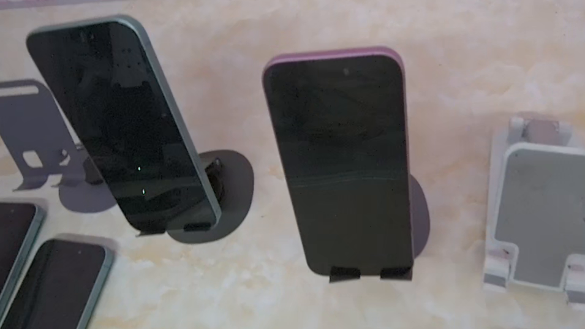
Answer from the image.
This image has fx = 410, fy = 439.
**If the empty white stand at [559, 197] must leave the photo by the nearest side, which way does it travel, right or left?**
right

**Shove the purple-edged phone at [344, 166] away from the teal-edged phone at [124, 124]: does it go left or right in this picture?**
right

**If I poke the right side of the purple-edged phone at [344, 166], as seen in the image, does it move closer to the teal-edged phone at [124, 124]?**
yes

